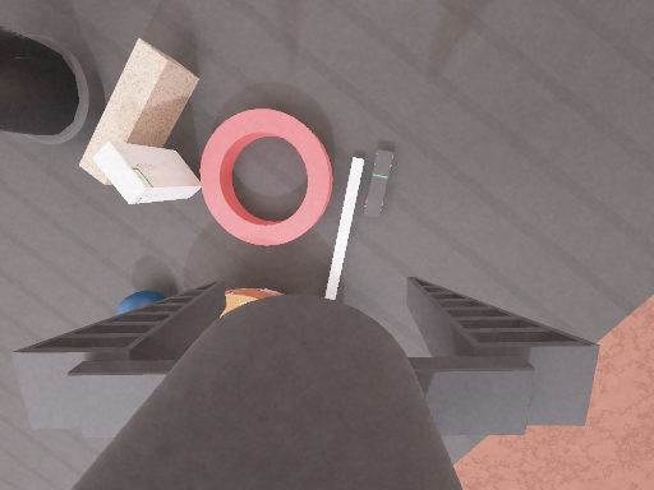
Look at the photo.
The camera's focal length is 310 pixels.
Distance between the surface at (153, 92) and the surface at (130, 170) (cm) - 7 centimeters
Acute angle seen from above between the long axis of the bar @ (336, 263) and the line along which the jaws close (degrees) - 78 degrees
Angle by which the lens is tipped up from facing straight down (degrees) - 14 degrees
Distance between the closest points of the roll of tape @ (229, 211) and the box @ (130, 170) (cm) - 1 centimeter
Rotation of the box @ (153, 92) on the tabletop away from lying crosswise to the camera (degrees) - 54 degrees
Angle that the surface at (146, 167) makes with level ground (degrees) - 90 degrees
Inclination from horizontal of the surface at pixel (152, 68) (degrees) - 1 degree
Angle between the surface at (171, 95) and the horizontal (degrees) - 90 degrees
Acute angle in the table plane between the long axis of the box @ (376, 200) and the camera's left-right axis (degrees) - 79 degrees
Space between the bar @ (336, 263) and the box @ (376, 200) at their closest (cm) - 1 centimeter
